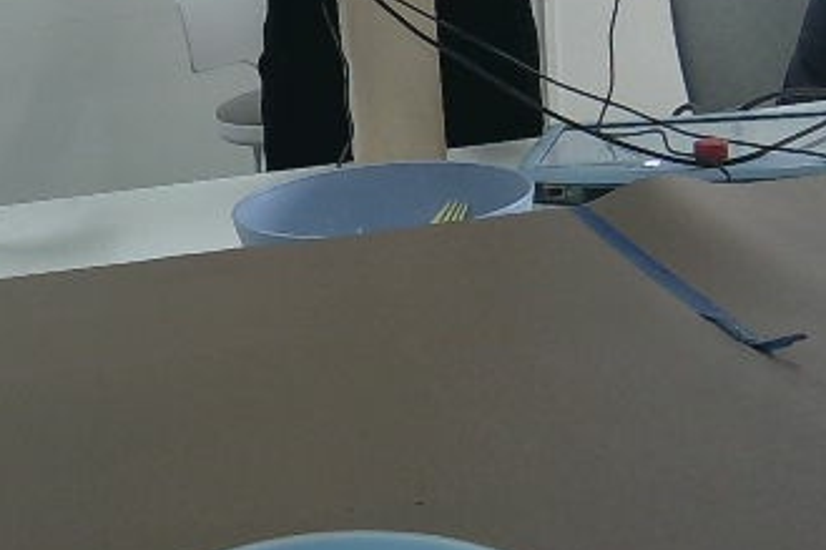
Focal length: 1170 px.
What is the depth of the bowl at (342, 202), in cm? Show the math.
True span: about 19.9 cm
Opposite edges: (232, 215), (528, 178)
Apparent span = sqrt((528 - 232)^2 + (215 - 178)^2) = 298 px
Distance = focal length * true span / apparent span = 1170 * 19.9 / 298 = 78.1 cm
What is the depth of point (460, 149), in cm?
135.5
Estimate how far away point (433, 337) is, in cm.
49.6
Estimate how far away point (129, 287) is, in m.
0.618
